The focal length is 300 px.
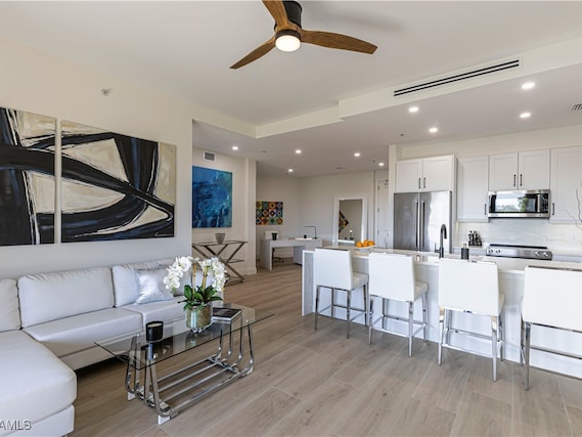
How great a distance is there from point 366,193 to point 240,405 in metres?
7.08

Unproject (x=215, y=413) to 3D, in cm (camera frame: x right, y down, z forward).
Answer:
(-53, 135, 208)

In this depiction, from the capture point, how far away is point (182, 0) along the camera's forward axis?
2.20 metres

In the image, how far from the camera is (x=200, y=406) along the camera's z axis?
85.0 inches

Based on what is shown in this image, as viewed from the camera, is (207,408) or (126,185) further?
(126,185)

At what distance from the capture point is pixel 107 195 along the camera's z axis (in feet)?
10.7

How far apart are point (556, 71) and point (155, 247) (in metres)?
4.56

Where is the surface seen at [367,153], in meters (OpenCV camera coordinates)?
(1.56, -1.33, 6.13)

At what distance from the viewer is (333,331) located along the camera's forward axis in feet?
11.9

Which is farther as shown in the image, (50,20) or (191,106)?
(191,106)

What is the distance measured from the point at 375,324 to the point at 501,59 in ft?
10.2

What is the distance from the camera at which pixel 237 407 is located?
2142 millimetres

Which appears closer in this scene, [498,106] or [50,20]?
[50,20]

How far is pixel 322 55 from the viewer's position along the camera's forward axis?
2.92m

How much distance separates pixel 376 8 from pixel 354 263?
9.29 feet

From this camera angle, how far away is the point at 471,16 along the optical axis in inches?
92.3

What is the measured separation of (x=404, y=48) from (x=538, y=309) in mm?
2500

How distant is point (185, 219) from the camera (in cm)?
412

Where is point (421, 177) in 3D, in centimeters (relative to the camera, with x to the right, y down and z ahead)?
(223, -70, 515)

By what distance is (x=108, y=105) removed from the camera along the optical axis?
3350 mm

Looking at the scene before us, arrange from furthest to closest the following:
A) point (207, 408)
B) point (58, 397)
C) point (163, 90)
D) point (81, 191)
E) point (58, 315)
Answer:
point (163, 90) → point (81, 191) → point (58, 315) → point (207, 408) → point (58, 397)

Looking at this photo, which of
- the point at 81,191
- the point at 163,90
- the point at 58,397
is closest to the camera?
the point at 58,397

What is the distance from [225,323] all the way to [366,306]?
1.88m
